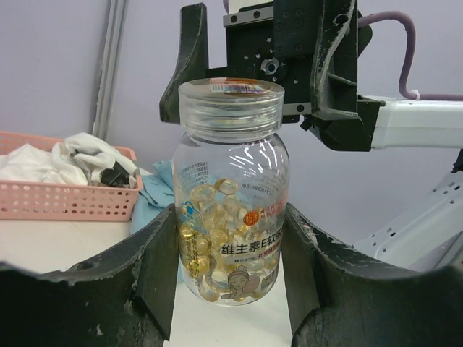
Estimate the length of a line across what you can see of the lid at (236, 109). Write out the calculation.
True size ~ 3.7 cm
Opposite edges: (179, 107), (281, 111)
Apparent size = sqrt((281 - 179)**2 + (111 - 107)**2) = 102 px
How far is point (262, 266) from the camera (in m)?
0.114
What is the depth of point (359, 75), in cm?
64.9
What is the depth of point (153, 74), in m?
0.796
